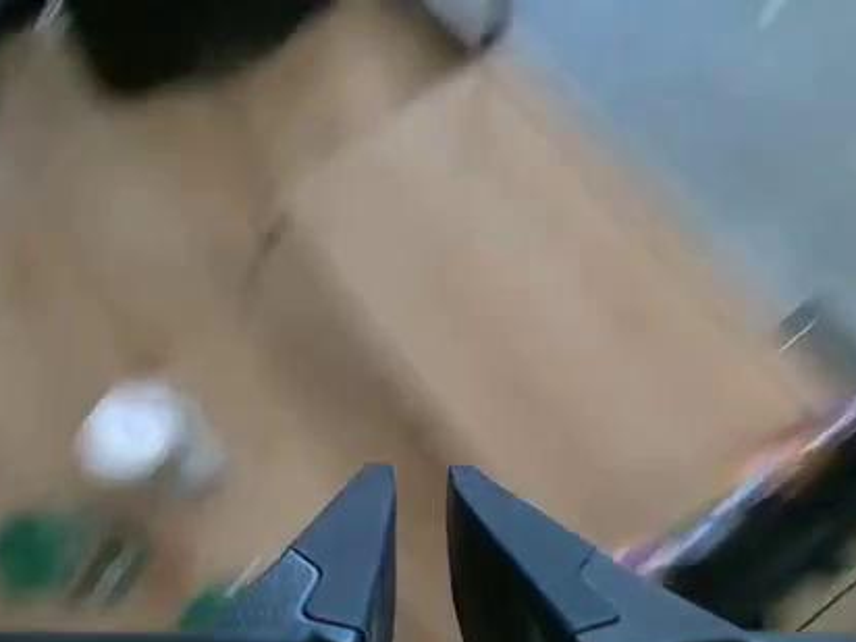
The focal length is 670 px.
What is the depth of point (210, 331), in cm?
47.8
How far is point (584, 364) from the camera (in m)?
0.41
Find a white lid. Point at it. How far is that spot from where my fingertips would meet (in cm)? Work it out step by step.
Where the fingertips would meet: pixel (425, 491), depth ≈ 10.9 cm
White lid: pixel (131, 433), depth ≈ 34.7 cm
Forward = object depth - fingertip depth = 34.7 - 10.9 = 23.8 cm
Right of the fingertips ≈ -12.9 cm
Down from the fingertips ≈ 1.1 cm
Straight-line distance = sqrt(forward^2 + right^2 + down^2) = sqrt(23.8^2 + (-12.9)^2 + 1.1^2) = 27.1 cm
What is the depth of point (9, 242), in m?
0.51
